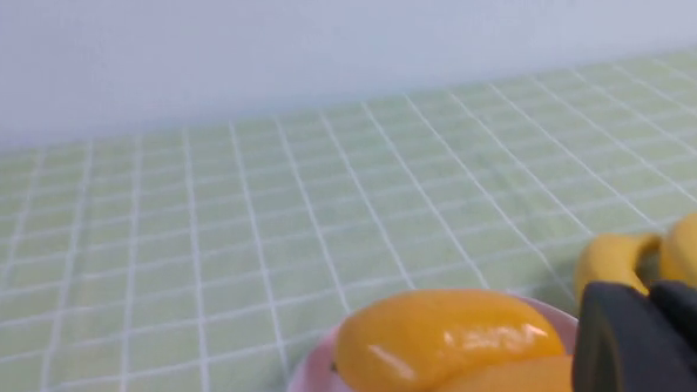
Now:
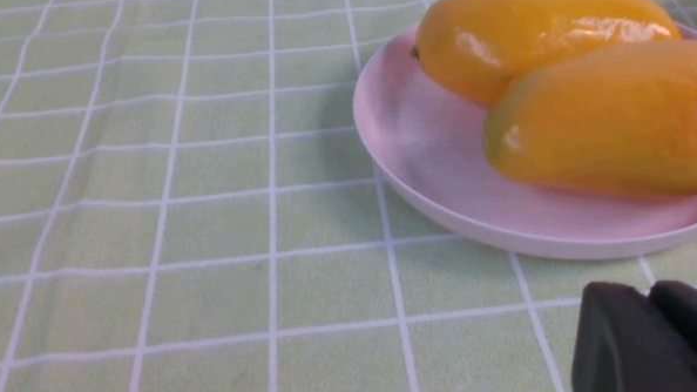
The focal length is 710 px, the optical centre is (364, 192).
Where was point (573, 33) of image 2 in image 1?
[467, 346]
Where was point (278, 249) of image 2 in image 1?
out of view
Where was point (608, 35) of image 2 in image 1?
[496, 346]
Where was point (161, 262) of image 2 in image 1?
out of view
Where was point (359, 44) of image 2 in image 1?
[285, 342]
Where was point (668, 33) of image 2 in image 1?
[546, 334]
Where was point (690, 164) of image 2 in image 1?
out of view
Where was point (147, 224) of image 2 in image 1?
out of view
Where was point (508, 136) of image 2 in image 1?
out of view
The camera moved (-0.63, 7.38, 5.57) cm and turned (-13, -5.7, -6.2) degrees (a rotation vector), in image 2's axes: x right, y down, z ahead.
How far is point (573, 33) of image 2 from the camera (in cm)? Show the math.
Same point in image 1: (467, 346)
Lens distortion: small
Corrected for the turn = (467, 346) rotated by (13, 5.7, 6.2) degrees = (528, 198)
Shift in y = 198 - 33 = 165 px
Pixels from centre = 198 - 192 = 6 px
Depth = (focal length * move down - pixels from centre * move ahead) / shift = (710 * 7.38 - 6 * 5.57) / 165 = (5239.8 - 33.42) / 165 = 5206.38 / 165 = 31.6 cm
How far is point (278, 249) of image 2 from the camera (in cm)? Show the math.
Same point in image 1: out of view, so can't triangulate
Depth: about 29.8 cm
